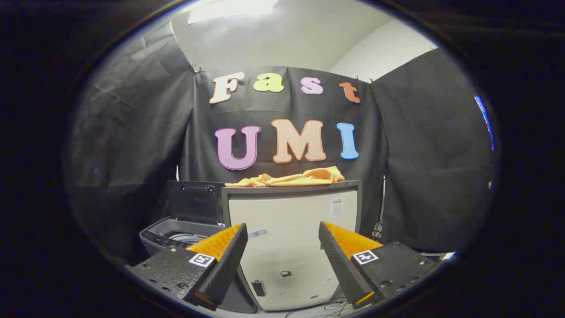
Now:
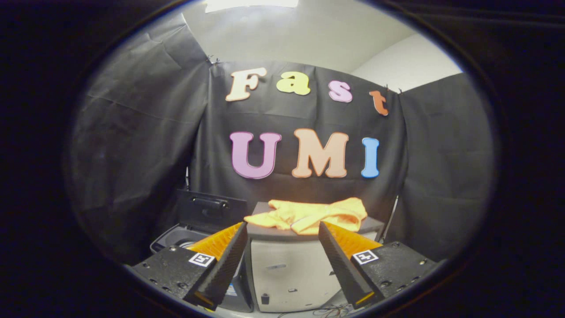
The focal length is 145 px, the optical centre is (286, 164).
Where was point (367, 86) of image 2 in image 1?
[337, 79]
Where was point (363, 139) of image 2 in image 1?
[338, 124]
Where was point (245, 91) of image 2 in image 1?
[226, 93]
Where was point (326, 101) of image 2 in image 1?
[299, 95]
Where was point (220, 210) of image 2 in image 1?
[207, 194]
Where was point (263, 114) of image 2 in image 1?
[243, 111]
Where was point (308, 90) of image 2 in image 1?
[282, 87]
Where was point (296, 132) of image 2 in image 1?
[273, 123]
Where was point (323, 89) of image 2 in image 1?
[295, 85]
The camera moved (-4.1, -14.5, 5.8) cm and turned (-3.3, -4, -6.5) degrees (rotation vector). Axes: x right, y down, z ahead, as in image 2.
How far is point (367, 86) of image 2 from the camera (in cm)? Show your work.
Same point in image 1: (337, 79)
Lens distortion: too large to triangulate
Depth ≈ 93.6 cm
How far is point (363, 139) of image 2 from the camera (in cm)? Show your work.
Same point in image 1: (338, 124)
Lens distortion: too large to triangulate
Depth ≈ 90.0 cm
